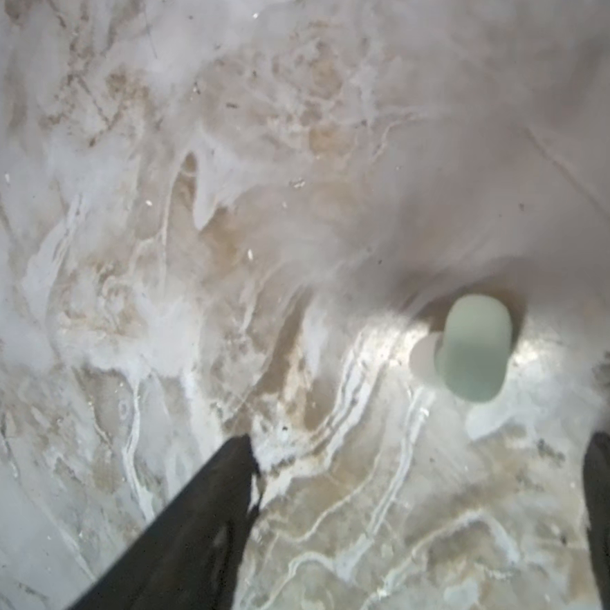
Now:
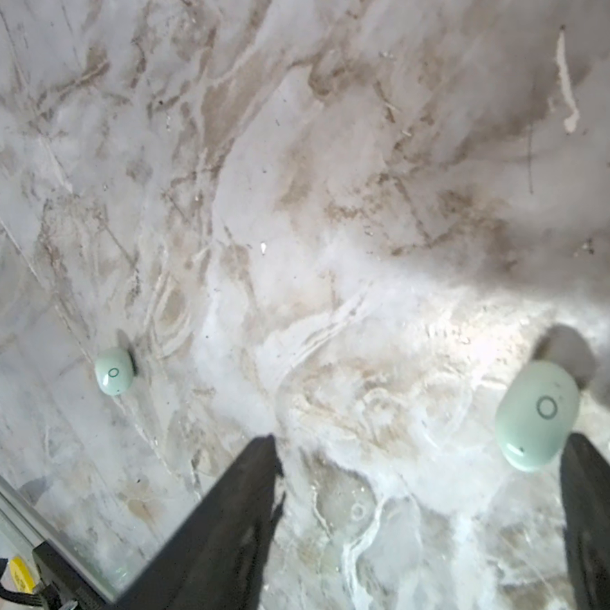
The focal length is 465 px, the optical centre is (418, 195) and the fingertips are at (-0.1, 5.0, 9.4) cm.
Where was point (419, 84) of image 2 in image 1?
out of view
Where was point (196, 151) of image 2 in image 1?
out of view
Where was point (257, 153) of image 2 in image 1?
out of view
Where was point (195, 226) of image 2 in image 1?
out of view
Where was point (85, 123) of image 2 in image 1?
out of view
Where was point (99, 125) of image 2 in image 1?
out of view
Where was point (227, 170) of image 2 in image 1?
out of view
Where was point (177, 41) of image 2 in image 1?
out of view
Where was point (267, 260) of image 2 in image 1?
[12, 188]
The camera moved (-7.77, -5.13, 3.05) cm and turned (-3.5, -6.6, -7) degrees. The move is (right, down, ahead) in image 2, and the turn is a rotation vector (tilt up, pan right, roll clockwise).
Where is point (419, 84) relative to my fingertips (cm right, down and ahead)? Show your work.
Same point in image 1: out of view, so can't triangulate
Depth ~ 11.2 cm
Right of the camera ~ 0.0 cm
Down from the camera ~ -2.5 cm
Offset = (right, down, depth) - fingertips = (0.0, -2.5, 11.2) - (-0.1, 5.0, 9.4) = (0.1, -7.5, 1.8) cm
Is that point where the fingertips would close? no
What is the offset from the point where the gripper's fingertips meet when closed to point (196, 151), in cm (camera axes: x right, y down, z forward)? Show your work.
Same point in image 1: out of view, so can't triangulate
Depth ~ 16.6 cm
Right of the camera = (x - centre x) * depth / focal length = (196 - 418) * 16.6 / 465 = -7.9 cm
Down from the camera = (y - centre y) * depth / focal length = (151 - 195) * 16.6 / 465 = -1.6 cm
Offset = (right, down, depth) - fingertips = (-7.9, -1.6, 16.6) - (-0.1, 5.0, 9.4) = (-7.8, -6.6, 7.2) cm
Is that point where the fingertips would close? no
